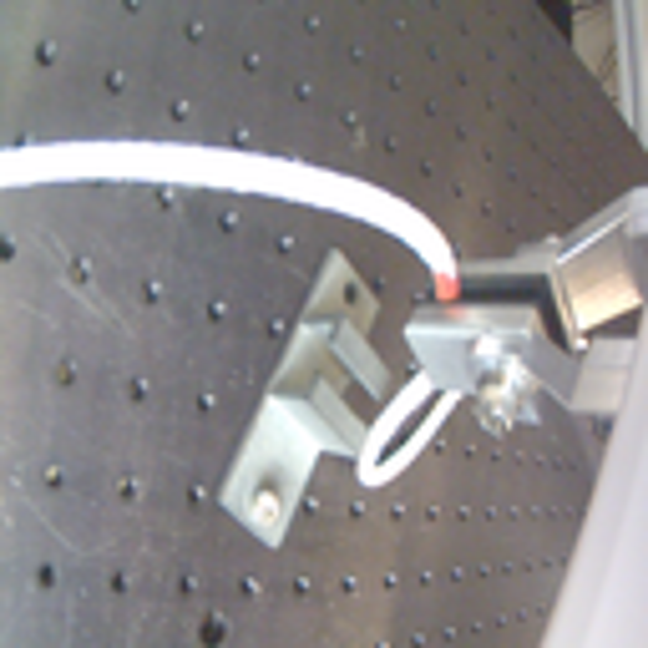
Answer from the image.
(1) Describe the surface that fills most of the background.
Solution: It is a grey metal surface covered in a regular grid of small holes.
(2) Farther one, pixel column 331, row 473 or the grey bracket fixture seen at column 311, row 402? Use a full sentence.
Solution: Out of pixel column 331, row 473 and the grey bracket fixture seen at column 311, row 402, the one further from the camera is pixel column 331, row 473.
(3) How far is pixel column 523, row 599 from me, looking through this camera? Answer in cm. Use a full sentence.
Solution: In this image, the depth of pixel column 523, row 599 is roughly 29.9 centimeters.
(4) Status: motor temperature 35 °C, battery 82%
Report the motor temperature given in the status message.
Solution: 35 °C
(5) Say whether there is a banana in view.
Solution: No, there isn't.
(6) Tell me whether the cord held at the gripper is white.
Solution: Yes, the cord is white, with a red mark near the gripper.
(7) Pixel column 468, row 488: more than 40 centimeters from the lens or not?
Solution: nope
